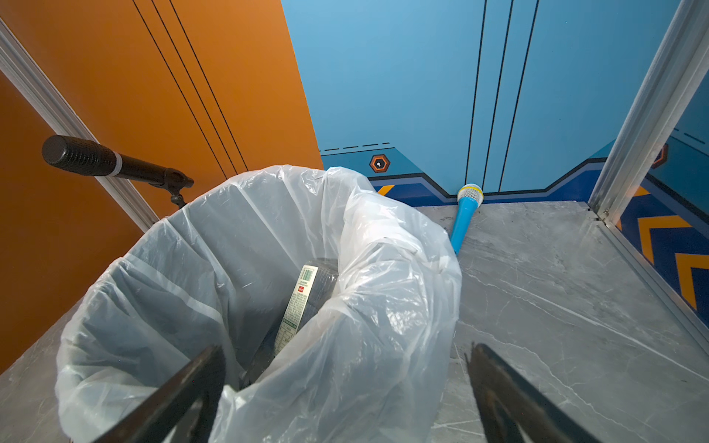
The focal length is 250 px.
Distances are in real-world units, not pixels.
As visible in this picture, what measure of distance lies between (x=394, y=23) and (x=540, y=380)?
0.528 meters

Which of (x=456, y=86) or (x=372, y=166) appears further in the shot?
(x=372, y=166)

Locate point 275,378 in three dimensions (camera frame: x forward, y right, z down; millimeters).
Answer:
(115, -33, 71)

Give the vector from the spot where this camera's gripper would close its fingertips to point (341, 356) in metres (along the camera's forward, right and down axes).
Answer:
(0.030, -0.001, 0.016)

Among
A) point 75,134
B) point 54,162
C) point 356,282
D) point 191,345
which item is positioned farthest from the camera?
point 75,134

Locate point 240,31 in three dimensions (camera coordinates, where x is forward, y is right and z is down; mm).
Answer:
(455, -194, -314)

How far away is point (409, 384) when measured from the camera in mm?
133

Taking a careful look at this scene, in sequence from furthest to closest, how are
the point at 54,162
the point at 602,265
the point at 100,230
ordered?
the point at 100,230 → the point at 602,265 → the point at 54,162

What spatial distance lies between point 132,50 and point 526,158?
2.724ft

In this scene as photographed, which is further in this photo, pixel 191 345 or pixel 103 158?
pixel 103 158

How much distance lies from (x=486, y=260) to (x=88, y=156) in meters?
0.627

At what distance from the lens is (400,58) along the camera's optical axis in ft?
1.450

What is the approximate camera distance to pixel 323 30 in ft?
1.423

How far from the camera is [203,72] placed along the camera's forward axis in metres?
0.512

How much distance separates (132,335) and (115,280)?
0.148 ft

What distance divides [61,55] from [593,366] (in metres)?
1.071

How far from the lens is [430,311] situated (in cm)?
13.9

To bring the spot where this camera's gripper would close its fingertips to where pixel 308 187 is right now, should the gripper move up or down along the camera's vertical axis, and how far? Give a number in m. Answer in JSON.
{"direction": "up", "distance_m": 0.077}

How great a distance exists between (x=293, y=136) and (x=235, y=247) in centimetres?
33.3

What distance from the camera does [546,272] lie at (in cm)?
41.5

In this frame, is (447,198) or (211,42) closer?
(211,42)

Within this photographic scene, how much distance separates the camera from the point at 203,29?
464 mm

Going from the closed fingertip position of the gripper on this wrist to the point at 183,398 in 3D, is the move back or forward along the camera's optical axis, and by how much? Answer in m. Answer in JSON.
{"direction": "back", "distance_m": 0.021}

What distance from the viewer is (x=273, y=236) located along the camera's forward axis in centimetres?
30.6

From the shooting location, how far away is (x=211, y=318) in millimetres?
263

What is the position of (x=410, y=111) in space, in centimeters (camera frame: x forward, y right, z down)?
(49.3, 12.7, -19.1)

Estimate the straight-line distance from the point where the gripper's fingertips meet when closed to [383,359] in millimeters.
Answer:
43
